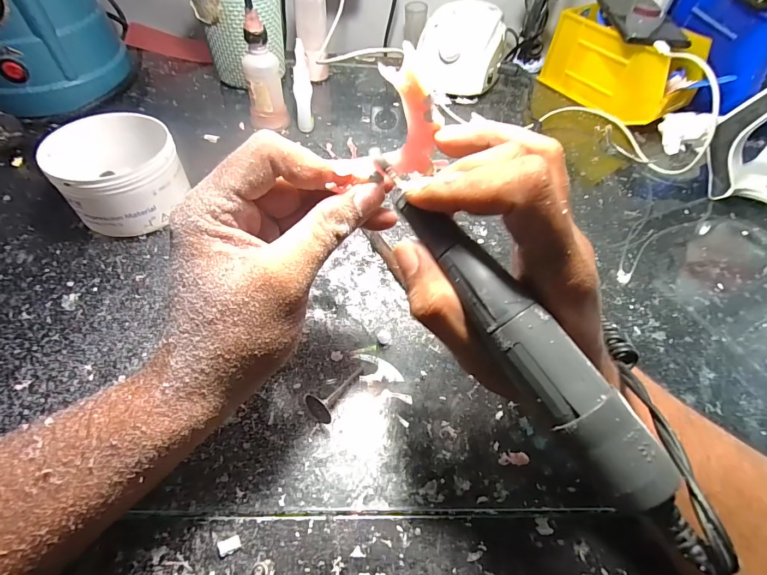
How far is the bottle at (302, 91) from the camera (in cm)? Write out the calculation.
Endpoints: (300, 39), (304, 133)
Real span ≈ 10.0 cm
Span in the image = √((304 − 300)² + (133 − 39)²) = 94 px
Focal length ≈ 380 px
Depth = focal length × real span / span in the image = 380 × 10.0 / 94 = 40.4 cm
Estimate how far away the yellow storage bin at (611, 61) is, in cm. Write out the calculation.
Endpoints: (552, 38), (696, 92)
Real span ≈ 20.1 cm
Span in the image = √((696 − 552)² + (92 − 38)²) = 154 px
Depth = focal length × real span / span in the image = 380 × 20.1 / 154 = 49.6 cm
